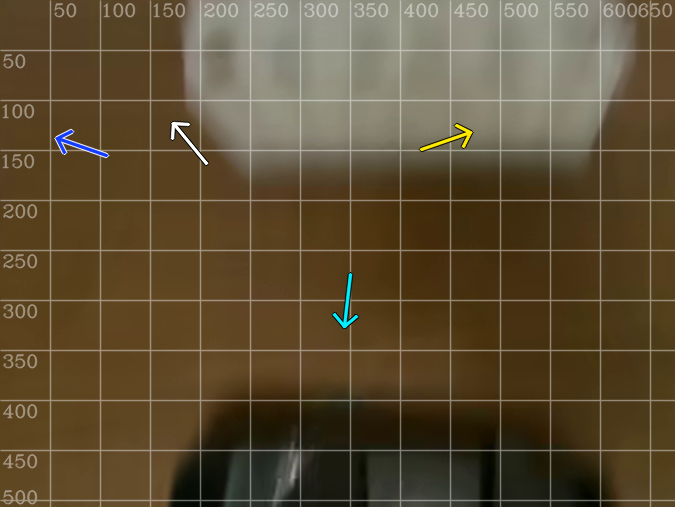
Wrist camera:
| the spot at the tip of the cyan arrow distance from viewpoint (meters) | 0.36 |
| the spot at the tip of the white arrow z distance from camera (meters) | 0.41 |
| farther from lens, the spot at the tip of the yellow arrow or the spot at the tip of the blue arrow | spot at the tip of the blue arrow |
